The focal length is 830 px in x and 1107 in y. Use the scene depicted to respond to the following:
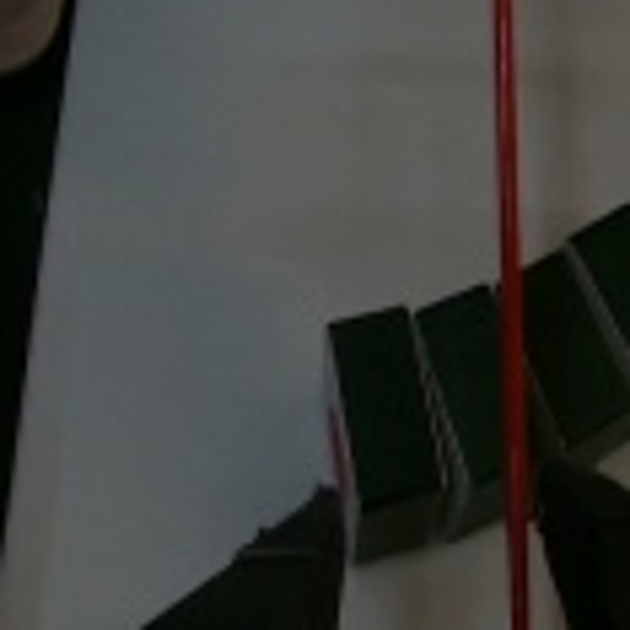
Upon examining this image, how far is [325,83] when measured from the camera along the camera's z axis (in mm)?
316

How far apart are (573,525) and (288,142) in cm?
20.3

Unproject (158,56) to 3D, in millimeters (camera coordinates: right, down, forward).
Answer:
(-56, -71, 320)

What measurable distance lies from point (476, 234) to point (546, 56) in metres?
0.071

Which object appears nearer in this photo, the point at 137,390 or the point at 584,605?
the point at 584,605

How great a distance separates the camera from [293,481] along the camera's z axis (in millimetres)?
254

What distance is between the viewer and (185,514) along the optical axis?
0.824 feet

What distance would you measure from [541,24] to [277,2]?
0.103 metres

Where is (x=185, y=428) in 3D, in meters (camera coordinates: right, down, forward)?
(-0.039, 0.026, 0.263)

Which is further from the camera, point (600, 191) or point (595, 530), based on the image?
point (600, 191)

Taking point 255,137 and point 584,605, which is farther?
point 255,137

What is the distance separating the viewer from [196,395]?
26.7 cm

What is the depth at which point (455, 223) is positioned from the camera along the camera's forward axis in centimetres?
28.9

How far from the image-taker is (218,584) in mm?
108

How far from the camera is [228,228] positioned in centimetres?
29.1

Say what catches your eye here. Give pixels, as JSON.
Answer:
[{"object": "roll", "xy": [492, 374]}]

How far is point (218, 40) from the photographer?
324mm

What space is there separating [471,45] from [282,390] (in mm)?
130
